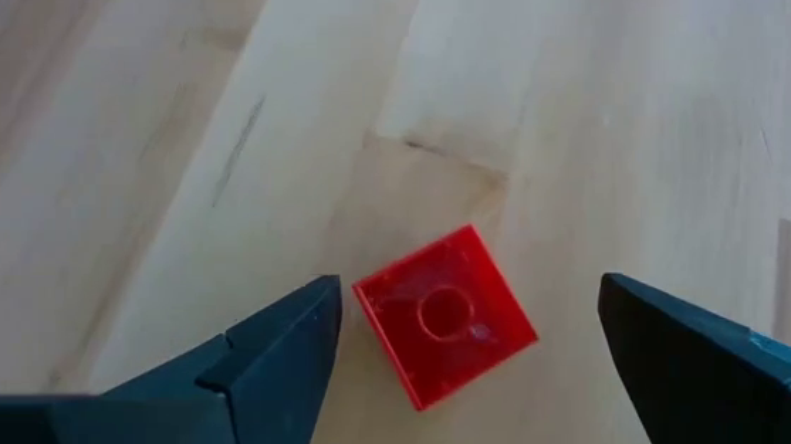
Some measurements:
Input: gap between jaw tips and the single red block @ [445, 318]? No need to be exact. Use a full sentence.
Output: From the end effector fingertips to the single red block @ [445, 318] it is 1 centimetre.
